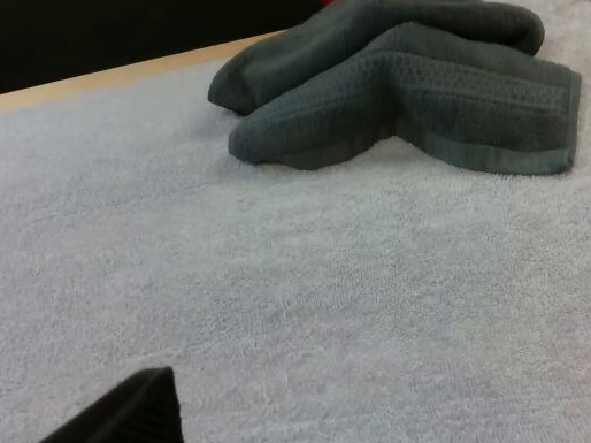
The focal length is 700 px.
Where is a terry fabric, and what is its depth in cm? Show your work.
Location: (484, 107)
Endpoints: (285, 94), (577, 101)
Size in pixels = √((577 - 285)² + (101 - 94)²) = 292 px
Actual size ≈ 21.7 cm
Distance from the camera = focal length · actual size / size in pixels = 700 · 21.7 / 292 = 52.0 cm
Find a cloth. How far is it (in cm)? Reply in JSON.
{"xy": [405, 337], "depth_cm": 39.9}
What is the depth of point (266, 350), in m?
0.419
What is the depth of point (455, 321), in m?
0.399
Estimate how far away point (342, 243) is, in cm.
46.6
